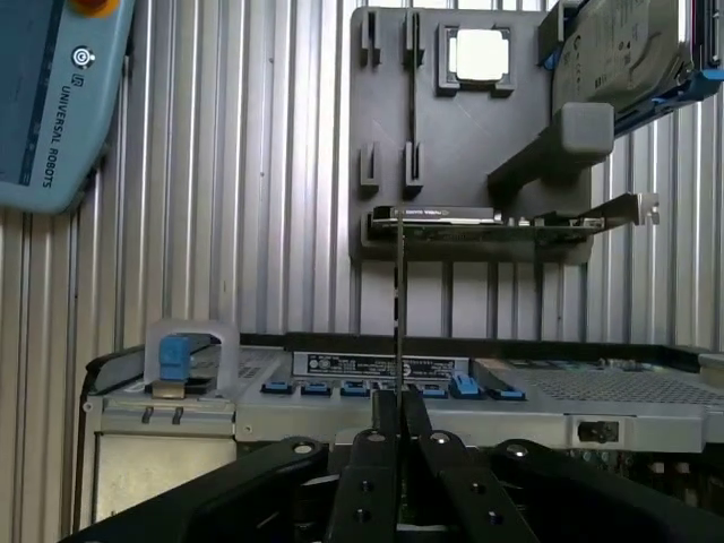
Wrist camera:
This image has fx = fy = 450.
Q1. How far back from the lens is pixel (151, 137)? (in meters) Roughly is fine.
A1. 0.38 m

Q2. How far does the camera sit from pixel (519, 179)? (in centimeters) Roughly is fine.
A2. 34 cm

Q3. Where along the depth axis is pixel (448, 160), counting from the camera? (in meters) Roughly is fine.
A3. 0.37 m

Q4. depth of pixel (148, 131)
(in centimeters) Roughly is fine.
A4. 38 cm

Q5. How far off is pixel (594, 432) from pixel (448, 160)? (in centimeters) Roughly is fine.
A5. 24 cm

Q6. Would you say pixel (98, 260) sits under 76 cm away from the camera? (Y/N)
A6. Y

